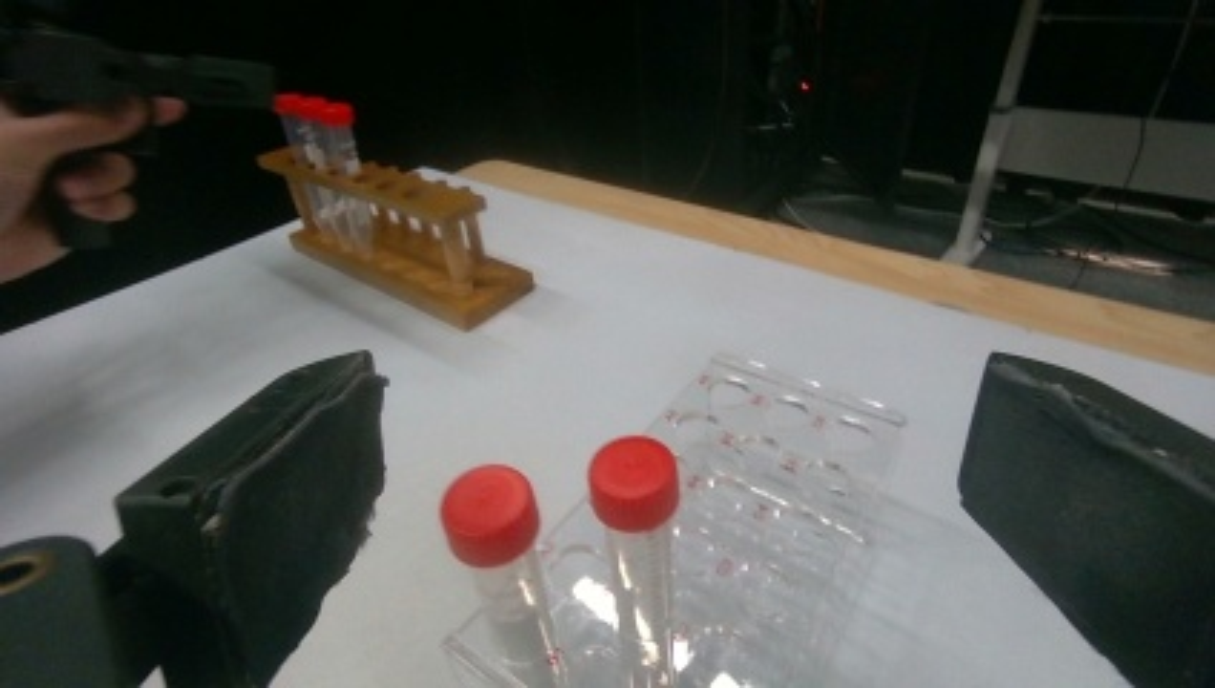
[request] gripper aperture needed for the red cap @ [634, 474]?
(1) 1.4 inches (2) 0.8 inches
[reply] 2
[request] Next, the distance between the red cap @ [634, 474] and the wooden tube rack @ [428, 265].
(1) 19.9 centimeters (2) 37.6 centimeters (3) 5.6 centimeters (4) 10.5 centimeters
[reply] 2
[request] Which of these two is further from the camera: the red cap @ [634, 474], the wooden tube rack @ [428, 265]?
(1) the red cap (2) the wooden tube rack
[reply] 2
